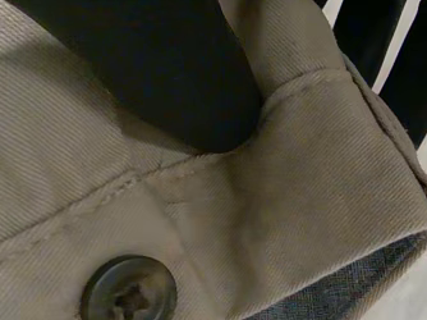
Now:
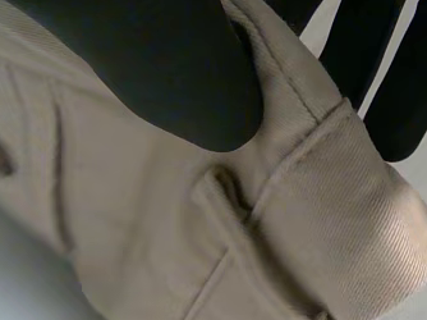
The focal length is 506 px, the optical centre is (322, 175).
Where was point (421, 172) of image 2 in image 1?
out of view
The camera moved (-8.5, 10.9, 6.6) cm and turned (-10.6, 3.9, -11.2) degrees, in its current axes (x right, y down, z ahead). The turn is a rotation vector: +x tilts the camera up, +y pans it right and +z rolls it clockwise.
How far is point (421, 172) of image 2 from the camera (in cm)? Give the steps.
Same point in image 1: out of view, so can't triangulate
Depth by eye ≈ 58.7 cm
